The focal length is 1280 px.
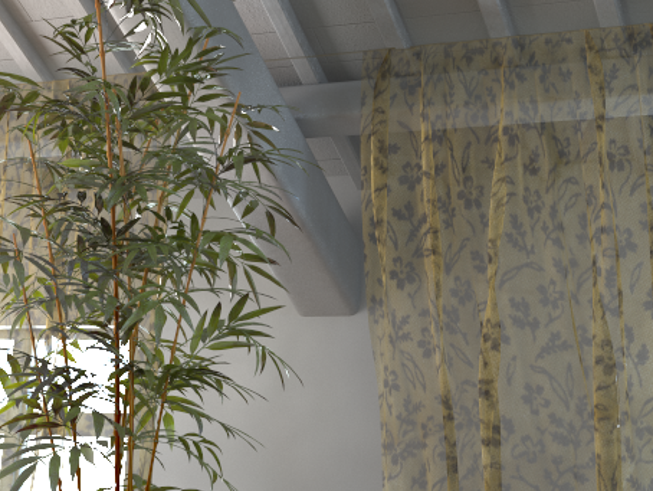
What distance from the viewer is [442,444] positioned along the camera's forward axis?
11072 mm

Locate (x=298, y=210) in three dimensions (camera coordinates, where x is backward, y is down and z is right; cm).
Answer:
(-519, -14, -11)

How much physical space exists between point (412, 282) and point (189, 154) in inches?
307

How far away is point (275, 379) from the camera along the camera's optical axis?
19.1 ft

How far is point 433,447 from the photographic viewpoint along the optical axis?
36.0ft

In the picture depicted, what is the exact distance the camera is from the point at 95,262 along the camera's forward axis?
12.4ft

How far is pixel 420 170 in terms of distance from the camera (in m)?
11.6

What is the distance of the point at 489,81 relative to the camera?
446 inches

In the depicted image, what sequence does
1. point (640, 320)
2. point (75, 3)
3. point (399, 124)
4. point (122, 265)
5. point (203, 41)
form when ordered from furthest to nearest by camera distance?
point (399, 124) > point (640, 320) > point (75, 3) > point (203, 41) > point (122, 265)

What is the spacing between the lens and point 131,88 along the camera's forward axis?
3746mm

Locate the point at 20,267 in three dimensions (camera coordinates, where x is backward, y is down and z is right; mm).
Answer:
(-3547, 57, -841)

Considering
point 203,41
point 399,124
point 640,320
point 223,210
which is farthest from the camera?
point 399,124

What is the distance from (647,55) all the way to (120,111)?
25.1 feet

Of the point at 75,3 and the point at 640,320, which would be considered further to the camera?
the point at 640,320

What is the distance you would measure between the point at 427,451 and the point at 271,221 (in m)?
6.70

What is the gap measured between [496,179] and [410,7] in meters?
11.6

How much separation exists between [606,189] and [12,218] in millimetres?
6633

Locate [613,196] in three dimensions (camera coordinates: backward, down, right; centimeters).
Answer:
(-1066, -41, 241)

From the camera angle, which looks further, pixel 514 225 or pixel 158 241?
pixel 514 225

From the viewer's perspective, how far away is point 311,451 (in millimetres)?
5703

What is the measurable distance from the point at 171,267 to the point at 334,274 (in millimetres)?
1749

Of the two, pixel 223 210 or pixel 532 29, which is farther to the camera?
pixel 223 210

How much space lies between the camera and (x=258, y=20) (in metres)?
5.15
